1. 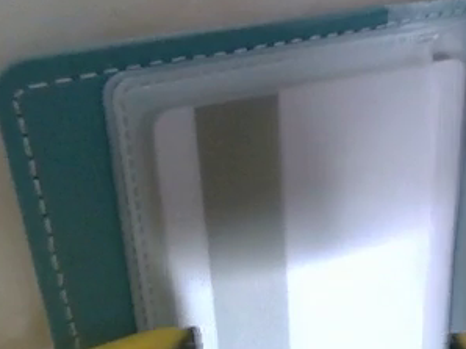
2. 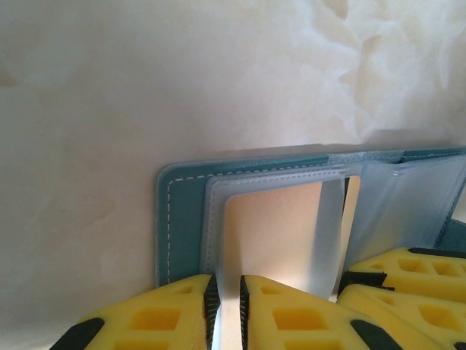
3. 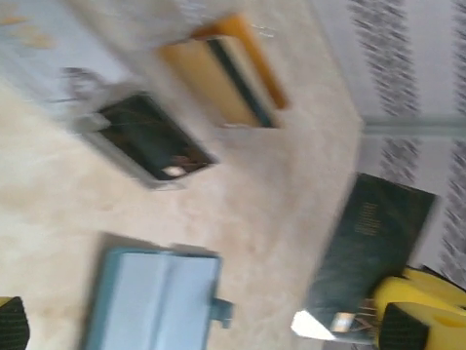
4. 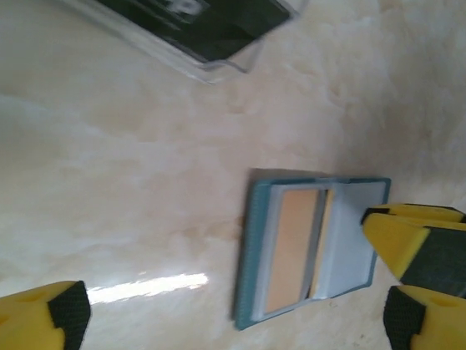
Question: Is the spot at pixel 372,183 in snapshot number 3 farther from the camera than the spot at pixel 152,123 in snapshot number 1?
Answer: yes

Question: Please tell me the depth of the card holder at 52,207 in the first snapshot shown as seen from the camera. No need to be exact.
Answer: 90 millimeters

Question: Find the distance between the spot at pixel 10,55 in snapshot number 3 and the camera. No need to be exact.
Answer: 181 millimeters

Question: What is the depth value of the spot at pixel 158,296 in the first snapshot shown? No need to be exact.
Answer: 97 millimeters

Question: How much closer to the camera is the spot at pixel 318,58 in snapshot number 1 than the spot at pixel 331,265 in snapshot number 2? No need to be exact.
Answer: 29 millimeters

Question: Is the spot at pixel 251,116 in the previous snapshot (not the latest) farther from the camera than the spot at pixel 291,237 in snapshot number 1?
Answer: yes

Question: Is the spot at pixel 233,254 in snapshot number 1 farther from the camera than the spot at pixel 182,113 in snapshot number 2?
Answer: yes

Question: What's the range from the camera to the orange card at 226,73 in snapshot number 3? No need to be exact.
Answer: 223 millimeters

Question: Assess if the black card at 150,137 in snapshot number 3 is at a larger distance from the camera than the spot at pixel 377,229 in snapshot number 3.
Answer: yes

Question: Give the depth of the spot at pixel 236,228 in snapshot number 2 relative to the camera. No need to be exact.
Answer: 92 millimeters

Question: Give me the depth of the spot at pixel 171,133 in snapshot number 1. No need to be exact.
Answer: 87 millimeters

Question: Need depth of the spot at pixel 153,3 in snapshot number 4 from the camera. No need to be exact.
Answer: 137 millimeters

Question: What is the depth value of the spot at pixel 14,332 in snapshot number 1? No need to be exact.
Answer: 100 millimeters

